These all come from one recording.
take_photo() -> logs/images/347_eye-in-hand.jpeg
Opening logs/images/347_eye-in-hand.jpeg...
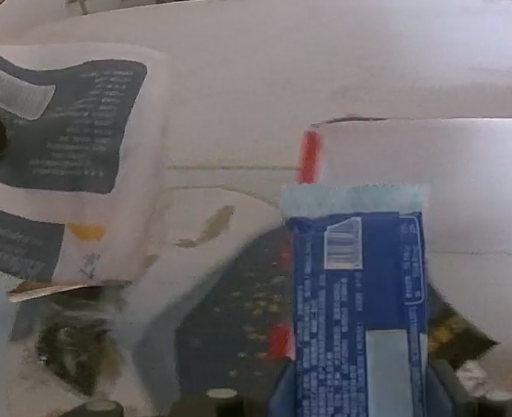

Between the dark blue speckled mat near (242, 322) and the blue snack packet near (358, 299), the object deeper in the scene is the dark blue speckled mat.
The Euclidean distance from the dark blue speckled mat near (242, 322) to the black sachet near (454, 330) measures 5.0 inches.
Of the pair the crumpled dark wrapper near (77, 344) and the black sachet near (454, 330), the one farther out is the crumpled dark wrapper.
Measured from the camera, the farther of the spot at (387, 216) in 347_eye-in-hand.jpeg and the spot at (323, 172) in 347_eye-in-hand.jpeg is the spot at (323, 172) in 347_eye-in-hand.jpeg.
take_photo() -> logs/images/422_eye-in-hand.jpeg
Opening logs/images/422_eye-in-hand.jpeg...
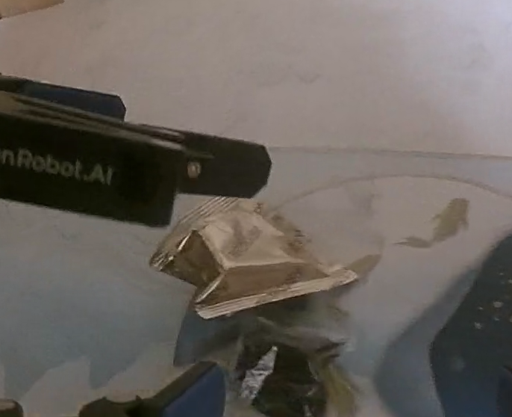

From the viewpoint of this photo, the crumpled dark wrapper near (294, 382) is 10.3 inches away.
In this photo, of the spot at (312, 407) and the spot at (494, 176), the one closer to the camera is the spot at (312, 407).
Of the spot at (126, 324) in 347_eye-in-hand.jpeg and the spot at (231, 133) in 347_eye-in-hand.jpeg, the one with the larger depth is the spot at (231, 133) in 347_eye-in-hand.jpeg.
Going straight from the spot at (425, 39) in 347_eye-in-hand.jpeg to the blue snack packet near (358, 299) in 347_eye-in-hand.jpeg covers 16.3 inches.
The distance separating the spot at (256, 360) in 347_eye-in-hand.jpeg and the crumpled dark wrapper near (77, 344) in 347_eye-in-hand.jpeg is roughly 4.6 inches.
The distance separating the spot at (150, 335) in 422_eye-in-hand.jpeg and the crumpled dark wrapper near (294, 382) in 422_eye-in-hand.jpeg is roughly 3.5 inches.
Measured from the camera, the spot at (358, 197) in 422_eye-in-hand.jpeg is 13.0 inches away.
